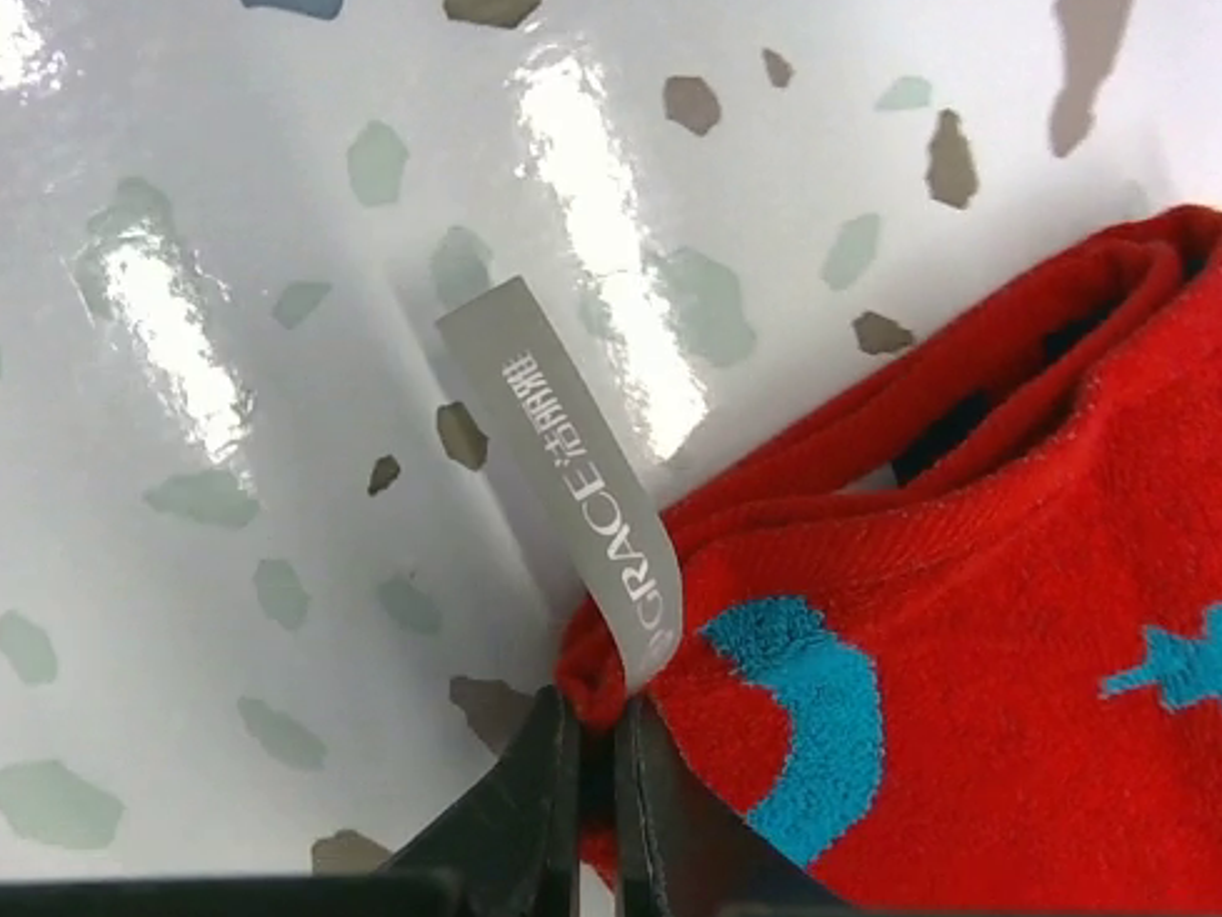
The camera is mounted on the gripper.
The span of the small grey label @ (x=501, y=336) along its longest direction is 51 millimeters.
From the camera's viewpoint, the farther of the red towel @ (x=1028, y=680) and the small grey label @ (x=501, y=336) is the red towel.
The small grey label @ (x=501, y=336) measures 11 millimeters across.
